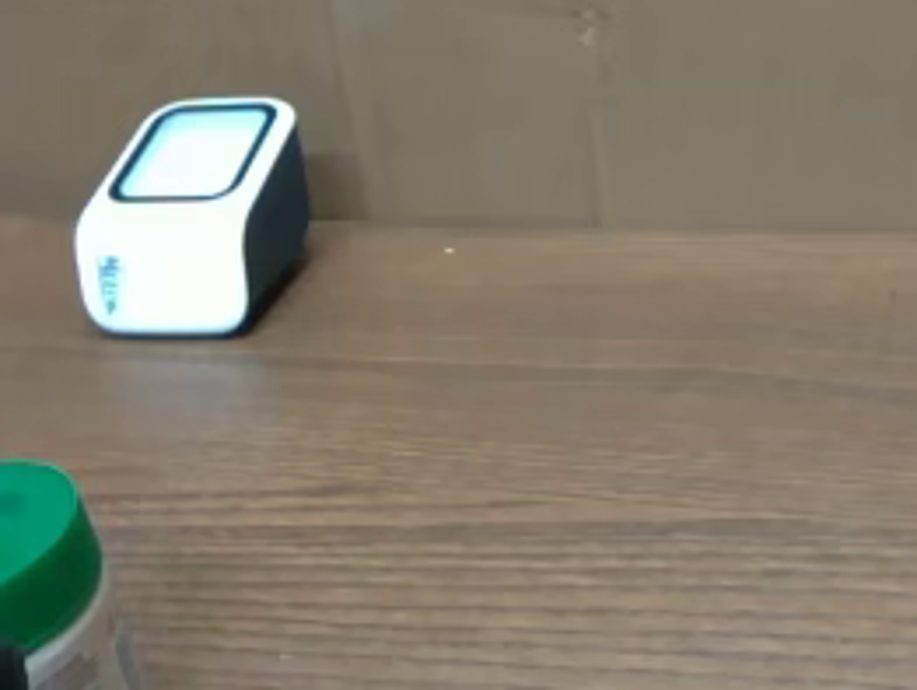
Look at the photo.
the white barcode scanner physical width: 0.11 m
